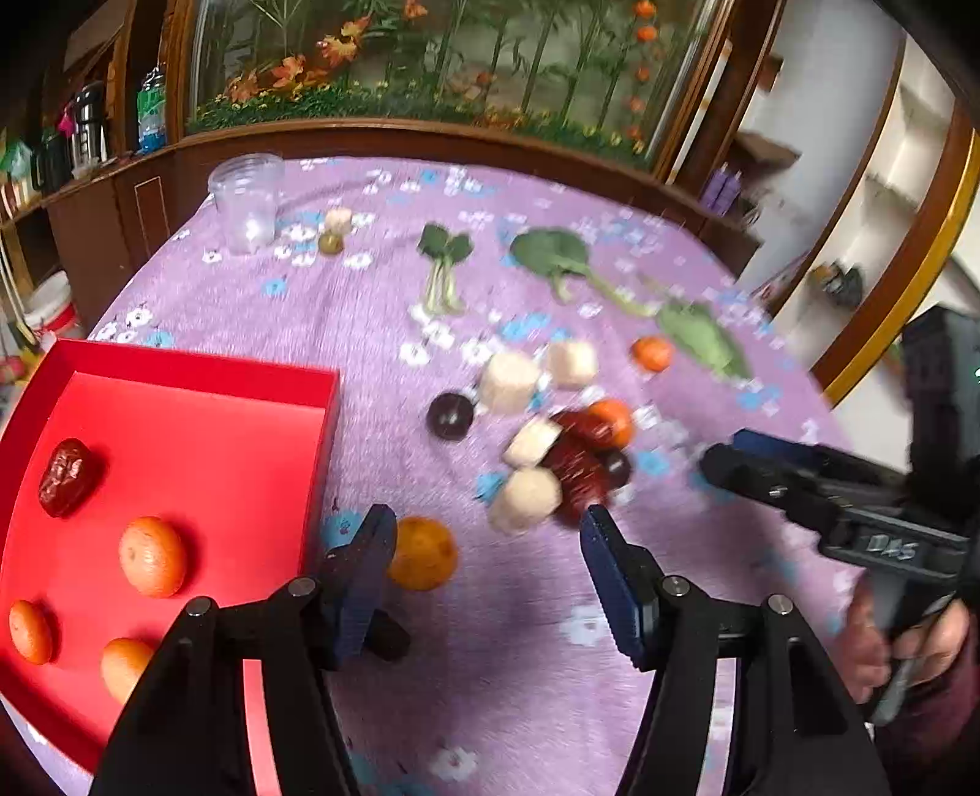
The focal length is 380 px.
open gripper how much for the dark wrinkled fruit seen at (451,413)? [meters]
0.026 metres.
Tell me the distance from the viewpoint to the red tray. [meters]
0.168 metres.
